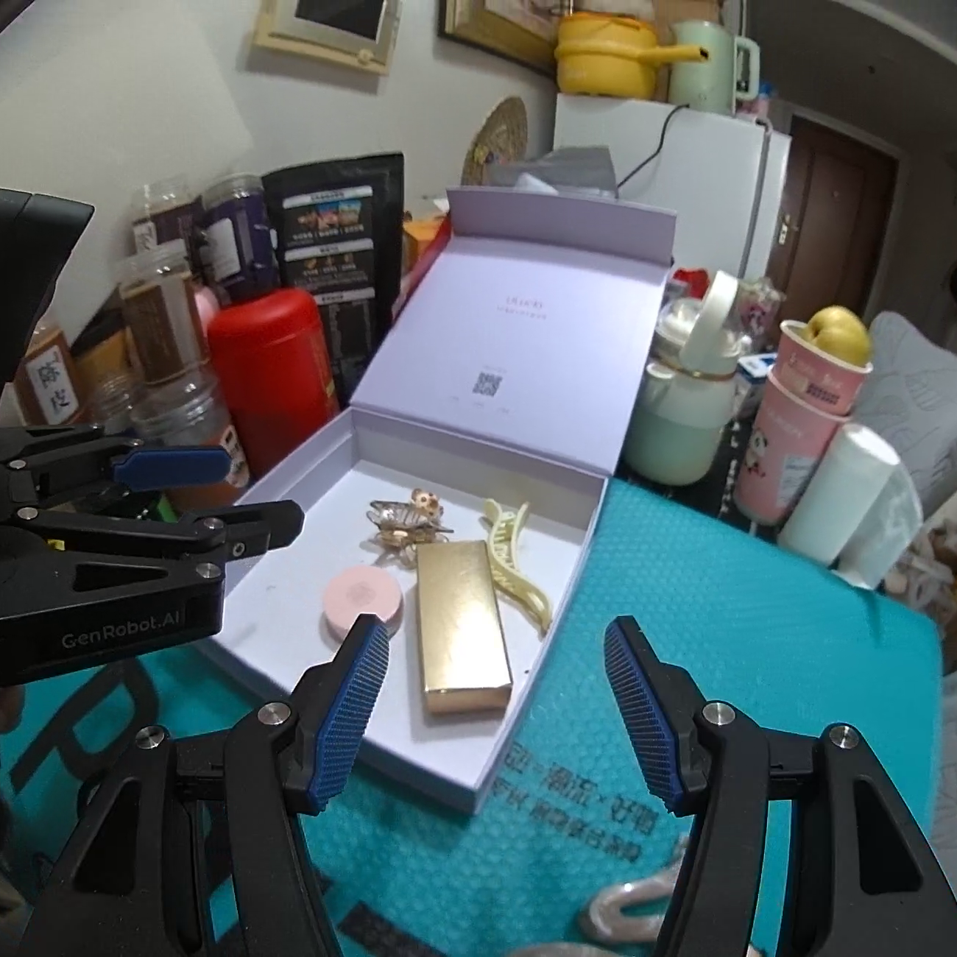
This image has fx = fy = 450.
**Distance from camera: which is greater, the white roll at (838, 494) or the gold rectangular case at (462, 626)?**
white roll

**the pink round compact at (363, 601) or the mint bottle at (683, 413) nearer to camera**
pink round compact

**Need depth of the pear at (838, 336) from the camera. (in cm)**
24.7

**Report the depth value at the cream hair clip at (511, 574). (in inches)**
11.3

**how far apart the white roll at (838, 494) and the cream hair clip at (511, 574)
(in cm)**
27.3

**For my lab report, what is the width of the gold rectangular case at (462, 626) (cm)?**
4.5

